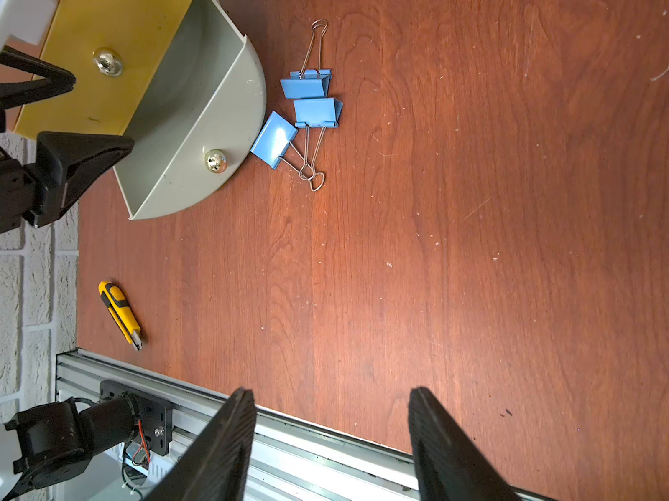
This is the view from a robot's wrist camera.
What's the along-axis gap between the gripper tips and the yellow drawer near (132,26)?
about 25.0 cm
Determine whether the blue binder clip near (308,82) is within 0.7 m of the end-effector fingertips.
yep
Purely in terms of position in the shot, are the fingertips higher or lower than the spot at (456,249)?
lower
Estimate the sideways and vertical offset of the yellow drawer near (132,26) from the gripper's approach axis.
18.7 cm left, 14.1 cm up
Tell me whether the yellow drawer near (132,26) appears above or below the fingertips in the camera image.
above
